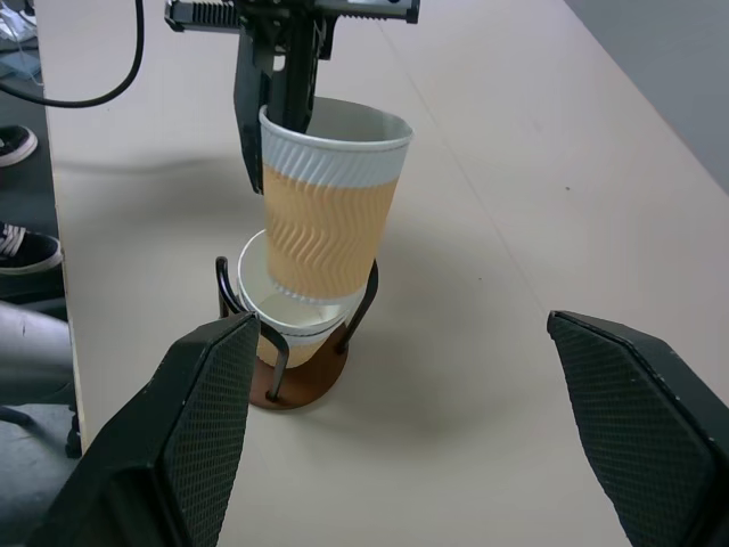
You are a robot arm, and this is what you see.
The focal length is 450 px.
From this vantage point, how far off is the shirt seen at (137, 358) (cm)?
Not in frame.
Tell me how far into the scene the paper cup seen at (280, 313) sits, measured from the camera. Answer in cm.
~25.1 cm.
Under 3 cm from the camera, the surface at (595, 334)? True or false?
False.
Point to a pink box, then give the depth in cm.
Pink box not found.
